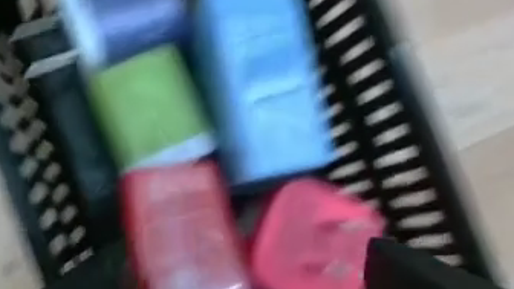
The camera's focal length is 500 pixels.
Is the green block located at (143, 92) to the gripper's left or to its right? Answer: Left
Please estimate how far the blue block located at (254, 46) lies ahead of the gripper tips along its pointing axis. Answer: 5 cm
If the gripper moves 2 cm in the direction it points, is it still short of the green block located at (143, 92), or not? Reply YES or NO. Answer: YES
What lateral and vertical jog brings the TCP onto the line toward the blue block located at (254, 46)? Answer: 0 cm right, then 4 cm up
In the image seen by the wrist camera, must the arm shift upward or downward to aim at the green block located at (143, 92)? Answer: Up
